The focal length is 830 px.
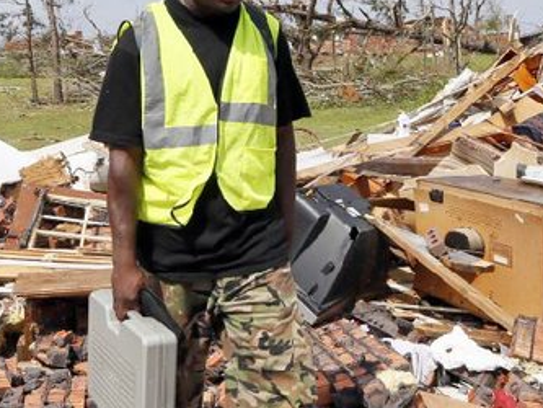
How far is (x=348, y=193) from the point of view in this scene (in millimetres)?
5352

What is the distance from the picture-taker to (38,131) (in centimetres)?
1688

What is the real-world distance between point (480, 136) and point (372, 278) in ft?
7.05

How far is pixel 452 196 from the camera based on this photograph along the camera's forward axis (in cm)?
479

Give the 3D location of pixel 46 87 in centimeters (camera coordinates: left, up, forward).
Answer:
(699, 362, 2613)

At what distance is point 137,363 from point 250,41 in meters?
1.00

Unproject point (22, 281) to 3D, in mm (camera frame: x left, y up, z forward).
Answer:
(1418, -442, 4758)

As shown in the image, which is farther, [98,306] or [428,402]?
[428,402]

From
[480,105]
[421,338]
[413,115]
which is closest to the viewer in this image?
[421,338]

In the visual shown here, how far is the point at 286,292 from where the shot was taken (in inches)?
101

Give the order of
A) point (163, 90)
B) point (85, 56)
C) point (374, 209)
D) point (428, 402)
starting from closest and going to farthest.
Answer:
point (163, 90)
point (428, 402)
point (374, 209)
point (85, 56)

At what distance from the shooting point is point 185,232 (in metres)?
2.52

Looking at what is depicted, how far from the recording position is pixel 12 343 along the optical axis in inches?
197

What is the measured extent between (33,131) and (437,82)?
9.05 m

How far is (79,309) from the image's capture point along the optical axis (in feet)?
16.5

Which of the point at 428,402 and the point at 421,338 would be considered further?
the point at 421,338

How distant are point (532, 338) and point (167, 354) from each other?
87.4 inches

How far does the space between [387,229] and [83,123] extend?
13.9m

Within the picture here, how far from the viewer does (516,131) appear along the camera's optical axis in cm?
620

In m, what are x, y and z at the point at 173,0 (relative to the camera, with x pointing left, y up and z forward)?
(0.29, 0.59, 2.46)

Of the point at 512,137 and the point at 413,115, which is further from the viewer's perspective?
the point at 413,115

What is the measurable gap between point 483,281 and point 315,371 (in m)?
1.27

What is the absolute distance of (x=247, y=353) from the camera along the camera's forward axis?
255 cm
